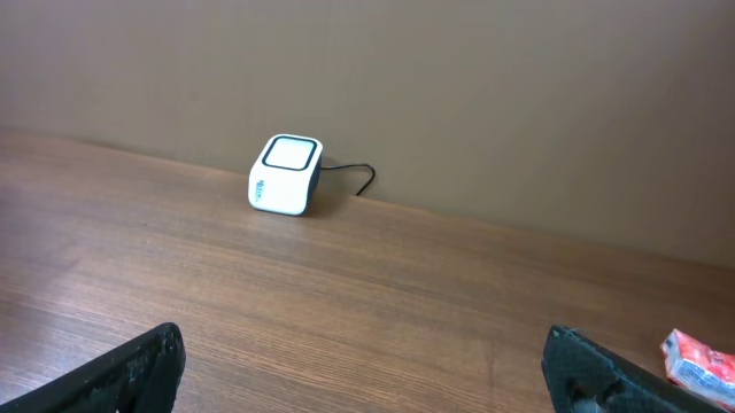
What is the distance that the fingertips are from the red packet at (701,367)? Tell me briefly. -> The red packet at (701,367) sits 0.390 m from the gripper's fingertips.
